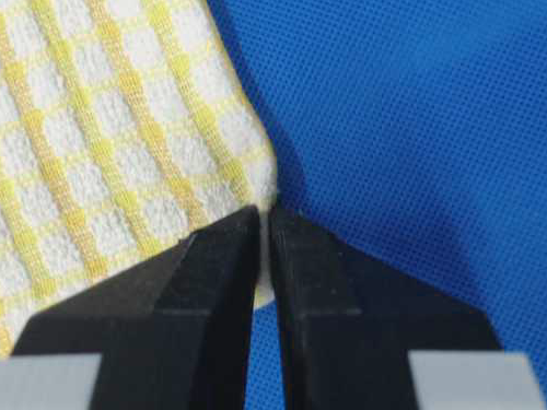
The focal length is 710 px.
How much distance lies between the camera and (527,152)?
0.171 meters

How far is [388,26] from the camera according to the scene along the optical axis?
176mm

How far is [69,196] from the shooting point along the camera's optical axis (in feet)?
0.591

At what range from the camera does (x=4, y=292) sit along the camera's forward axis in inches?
7.32

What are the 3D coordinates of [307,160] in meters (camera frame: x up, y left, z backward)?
(0.011, -0.009, -0.179)

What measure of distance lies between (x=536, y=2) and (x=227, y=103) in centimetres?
7.9

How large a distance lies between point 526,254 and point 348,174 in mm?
47

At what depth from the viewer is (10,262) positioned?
0.182 metres

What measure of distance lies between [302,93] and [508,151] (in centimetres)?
5.2

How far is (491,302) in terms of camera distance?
172mm

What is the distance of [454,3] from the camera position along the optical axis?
174 millimetres

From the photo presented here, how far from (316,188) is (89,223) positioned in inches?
2.32

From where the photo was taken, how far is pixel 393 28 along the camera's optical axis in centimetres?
17.6

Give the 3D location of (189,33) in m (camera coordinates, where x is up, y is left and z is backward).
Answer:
(0.043, 0.021, -0.179)

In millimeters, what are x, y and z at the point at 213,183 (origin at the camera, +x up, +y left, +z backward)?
(6, 15, -184)

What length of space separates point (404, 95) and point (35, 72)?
0.094 m

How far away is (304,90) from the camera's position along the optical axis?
0.587ft

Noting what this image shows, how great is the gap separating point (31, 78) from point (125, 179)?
37 millimetres
